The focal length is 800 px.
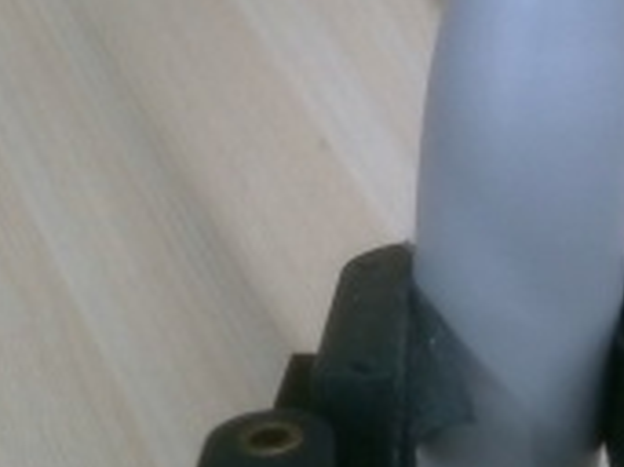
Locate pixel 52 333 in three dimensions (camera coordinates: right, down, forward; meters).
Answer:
(-0.066, 0.026, 0.219)

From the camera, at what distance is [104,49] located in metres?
0.251

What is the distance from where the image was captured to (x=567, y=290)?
0.081 metres

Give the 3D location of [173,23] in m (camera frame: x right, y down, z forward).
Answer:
(-0.041, -0.064, 0.253)

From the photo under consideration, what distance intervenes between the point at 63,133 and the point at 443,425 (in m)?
0.183

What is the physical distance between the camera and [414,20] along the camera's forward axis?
246 mm

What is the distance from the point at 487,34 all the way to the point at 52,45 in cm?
20.4

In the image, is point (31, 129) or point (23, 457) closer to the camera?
point (23, 457)

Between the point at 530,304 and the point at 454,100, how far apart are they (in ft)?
0.075

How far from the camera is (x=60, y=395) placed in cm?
21.2

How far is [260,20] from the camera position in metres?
0.250

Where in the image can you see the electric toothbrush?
(520, 184)

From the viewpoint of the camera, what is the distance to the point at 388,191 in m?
0.225

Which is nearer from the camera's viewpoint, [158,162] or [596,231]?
[596,231]

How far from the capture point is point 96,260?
0.739 feet

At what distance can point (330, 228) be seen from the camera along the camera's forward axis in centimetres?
22.3

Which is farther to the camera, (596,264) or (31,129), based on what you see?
(31,129)

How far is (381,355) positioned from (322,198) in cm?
15.3
